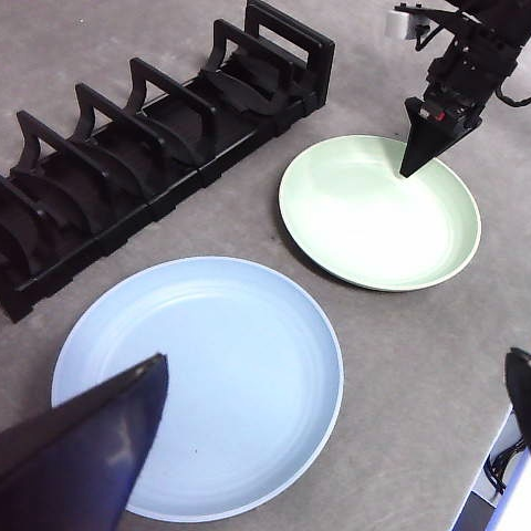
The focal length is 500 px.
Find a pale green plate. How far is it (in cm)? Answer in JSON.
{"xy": [387, 231], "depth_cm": 50.2}
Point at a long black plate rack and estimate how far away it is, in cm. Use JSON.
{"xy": [70, 205], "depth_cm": 42.7}
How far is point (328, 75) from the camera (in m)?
0.577
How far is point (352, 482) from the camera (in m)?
0.359
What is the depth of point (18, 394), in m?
0.357
